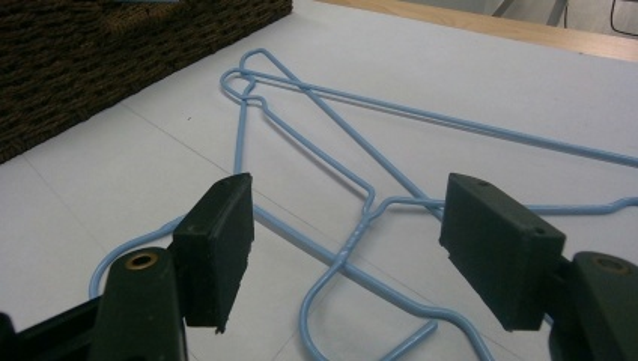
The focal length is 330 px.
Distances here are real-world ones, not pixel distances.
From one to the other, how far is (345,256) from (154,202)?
0.464ft

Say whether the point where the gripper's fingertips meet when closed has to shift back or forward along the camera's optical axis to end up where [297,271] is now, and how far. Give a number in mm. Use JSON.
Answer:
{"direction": "forward", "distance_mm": 71}

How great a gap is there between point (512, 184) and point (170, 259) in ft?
0.697

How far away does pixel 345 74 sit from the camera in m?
0.320

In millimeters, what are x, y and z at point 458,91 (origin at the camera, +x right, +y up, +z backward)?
(122, 78, -285)

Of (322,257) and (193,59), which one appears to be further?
(193,59)

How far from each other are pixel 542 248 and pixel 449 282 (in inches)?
4.39

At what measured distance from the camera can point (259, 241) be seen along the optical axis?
0.200 m

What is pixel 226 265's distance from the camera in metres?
0.074

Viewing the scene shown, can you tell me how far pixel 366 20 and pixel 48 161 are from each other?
361 millimetres

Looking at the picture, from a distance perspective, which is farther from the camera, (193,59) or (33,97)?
(193,59)

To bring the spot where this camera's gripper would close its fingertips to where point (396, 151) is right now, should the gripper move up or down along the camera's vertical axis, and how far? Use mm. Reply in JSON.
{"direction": "up", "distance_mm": 28}

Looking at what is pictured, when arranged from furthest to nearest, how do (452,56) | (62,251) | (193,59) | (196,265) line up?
(193,59) > (452,56) > (62,251) > (196,265)

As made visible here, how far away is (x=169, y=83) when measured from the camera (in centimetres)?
34.0

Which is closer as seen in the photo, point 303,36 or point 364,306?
point 364,306

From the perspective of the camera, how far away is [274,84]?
1.045ft

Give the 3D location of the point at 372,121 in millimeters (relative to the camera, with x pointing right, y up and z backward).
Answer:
(44, 48, -267)

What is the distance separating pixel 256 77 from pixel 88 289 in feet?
0.760

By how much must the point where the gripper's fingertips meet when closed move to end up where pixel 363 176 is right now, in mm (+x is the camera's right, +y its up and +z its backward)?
(22, 9, -115)

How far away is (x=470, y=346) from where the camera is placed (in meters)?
0.149

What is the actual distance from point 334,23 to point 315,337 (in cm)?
36.4

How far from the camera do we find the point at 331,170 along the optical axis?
234 millimetres

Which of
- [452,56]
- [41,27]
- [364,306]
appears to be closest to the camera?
[364,306]

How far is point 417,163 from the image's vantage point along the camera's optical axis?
23.1cm

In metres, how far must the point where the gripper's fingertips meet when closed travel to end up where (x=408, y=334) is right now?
0.087

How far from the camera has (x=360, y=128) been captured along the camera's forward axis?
0.860ft

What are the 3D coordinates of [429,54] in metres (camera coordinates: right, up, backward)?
(0.112, 0.126, -0.329)
